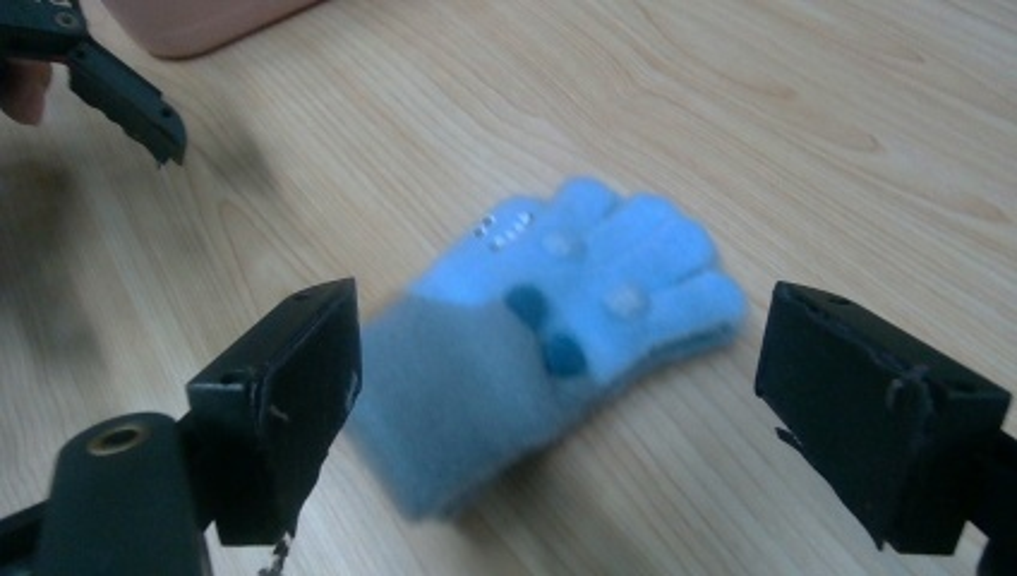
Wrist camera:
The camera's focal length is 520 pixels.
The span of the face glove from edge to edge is 71 millimeters.
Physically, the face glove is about 131 millimeters in length.
